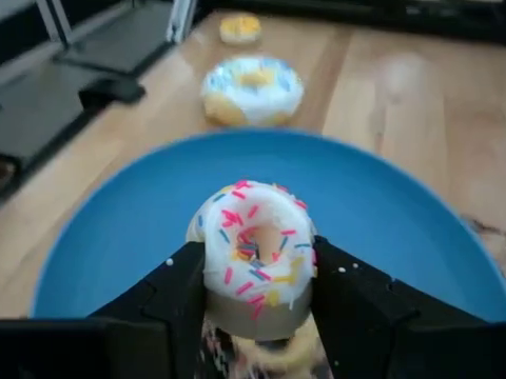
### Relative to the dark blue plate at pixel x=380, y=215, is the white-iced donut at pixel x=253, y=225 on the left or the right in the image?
left

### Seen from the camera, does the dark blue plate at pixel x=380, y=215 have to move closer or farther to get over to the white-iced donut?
closer

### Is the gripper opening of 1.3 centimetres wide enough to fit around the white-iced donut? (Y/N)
N

